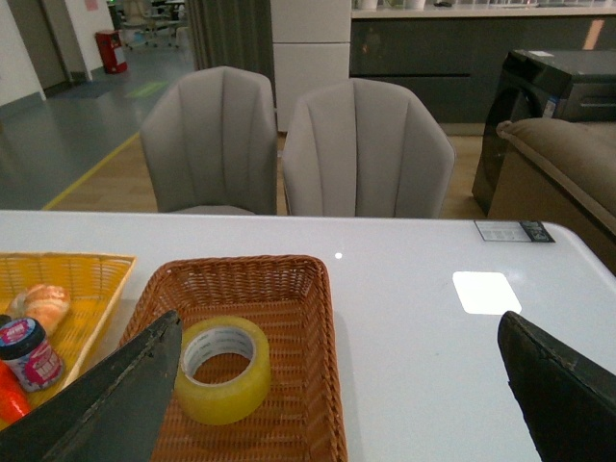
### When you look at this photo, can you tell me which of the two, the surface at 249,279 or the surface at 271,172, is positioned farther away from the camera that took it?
The surface at 271,172.

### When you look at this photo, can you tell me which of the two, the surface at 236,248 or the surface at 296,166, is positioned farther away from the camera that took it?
The surface at 296,166.

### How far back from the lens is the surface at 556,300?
60.9 cm.

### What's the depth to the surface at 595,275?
66.2 cm.

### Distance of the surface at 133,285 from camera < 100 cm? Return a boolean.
True

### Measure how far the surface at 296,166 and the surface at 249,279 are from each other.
50.6 cm.

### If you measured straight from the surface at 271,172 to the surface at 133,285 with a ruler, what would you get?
69.6 cm.

